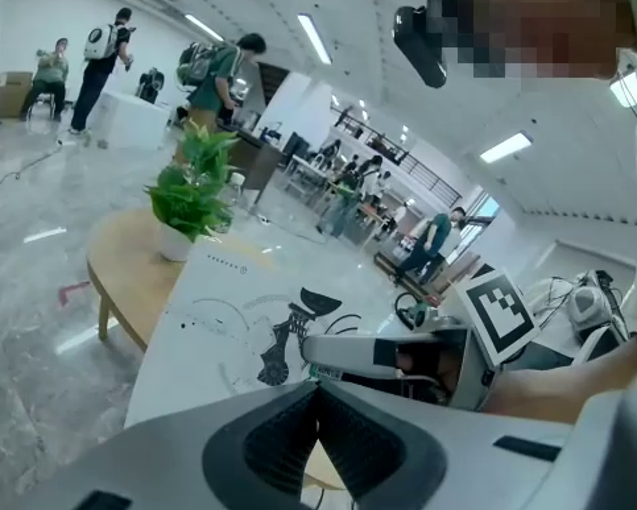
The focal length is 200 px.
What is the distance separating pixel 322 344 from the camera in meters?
0.141

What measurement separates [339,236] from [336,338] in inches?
142.77

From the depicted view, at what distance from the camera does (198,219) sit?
1.377ft

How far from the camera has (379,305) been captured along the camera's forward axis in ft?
7.386

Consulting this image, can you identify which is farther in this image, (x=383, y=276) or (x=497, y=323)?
(x=383, y=276)

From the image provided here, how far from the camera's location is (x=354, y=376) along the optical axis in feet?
0.470

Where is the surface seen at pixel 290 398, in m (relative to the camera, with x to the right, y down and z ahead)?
(-0.013, 0.064, 0.075)

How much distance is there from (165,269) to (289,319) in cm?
40.7

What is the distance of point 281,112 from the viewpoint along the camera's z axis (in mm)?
4500

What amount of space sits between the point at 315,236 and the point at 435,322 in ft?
9.271

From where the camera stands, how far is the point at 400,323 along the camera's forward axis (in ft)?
7.118

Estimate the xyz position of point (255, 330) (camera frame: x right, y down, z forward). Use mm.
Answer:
(-56, 65, 161)

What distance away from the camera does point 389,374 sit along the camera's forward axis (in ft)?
0.394

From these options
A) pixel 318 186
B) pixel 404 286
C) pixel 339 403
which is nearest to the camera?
pixel 339 403

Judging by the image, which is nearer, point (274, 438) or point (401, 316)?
point (274, 438)

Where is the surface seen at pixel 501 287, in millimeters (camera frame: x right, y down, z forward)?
(145, 21, 124)

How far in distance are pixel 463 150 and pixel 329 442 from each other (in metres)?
4.742

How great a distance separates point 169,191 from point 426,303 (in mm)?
2735

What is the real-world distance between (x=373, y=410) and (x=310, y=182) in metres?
4.758

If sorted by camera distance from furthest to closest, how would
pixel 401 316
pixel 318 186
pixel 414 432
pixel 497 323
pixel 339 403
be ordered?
pixel 318 186, pixel 401 316, pixel 497 323, pixel 339 403, pixel 414 432

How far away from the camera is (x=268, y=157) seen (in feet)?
7.283

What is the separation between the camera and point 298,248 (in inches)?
87.59

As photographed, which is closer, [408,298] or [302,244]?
[302,244]
